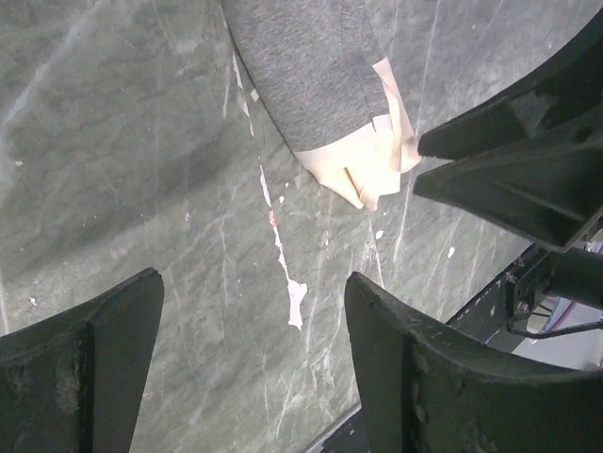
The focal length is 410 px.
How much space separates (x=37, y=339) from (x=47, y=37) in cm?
12.2

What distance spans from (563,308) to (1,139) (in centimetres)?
68.3

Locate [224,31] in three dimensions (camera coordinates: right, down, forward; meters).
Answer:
(-0.036, -0.092, 0.190)

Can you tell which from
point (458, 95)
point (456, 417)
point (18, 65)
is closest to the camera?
point (456, 417)

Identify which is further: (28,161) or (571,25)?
(571,25)

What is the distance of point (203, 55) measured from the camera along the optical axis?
0.186 m

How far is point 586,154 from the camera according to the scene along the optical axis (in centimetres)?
18.6

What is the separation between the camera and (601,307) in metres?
0.472

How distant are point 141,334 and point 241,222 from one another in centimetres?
10.8

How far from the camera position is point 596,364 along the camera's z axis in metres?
0.845

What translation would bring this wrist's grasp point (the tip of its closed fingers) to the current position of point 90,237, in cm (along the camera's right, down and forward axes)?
(-7.4, -1.4, 2.3)

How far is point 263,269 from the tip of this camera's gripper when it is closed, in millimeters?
91

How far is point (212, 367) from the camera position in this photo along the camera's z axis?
0.761ft

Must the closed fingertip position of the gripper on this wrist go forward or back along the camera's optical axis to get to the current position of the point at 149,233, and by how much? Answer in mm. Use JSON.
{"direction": "forward", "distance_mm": 40}

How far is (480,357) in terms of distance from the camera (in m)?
0.075

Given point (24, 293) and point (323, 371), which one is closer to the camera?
point (24, 293)

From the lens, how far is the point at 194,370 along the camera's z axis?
0.224 metres

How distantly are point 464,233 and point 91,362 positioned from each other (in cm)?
35.4

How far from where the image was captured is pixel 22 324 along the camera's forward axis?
161 millimetres

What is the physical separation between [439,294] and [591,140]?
0.746 feet

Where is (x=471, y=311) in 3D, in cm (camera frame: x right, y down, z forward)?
(17.3, 8.7, 42.9)

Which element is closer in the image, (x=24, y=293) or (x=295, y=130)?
(x=24, y=293)

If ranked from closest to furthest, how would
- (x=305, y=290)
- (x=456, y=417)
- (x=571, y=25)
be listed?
(x=456, y=417) → (x=305, y=290) → (x=571, y=25)

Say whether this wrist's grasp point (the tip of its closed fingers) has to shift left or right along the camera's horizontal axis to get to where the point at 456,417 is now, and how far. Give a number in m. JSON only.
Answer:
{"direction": "right", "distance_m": 0.042}

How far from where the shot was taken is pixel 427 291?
364 mm

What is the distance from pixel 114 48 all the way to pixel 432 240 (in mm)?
279

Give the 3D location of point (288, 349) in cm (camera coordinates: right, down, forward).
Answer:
(-0.9, 8.2, 27.0)
